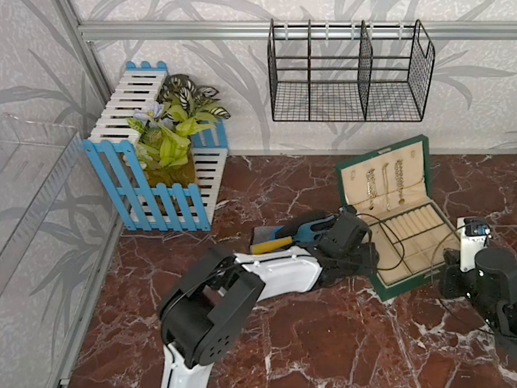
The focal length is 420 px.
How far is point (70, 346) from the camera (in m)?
0.921
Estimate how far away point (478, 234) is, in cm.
69.5
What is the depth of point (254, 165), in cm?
120.4
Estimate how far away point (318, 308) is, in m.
0.935
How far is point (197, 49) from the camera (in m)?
1.019
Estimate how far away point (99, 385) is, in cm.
83.4
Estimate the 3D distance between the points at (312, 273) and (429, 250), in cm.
39.3
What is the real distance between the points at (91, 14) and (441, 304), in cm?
101.7
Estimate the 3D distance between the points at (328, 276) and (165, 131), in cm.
47.0
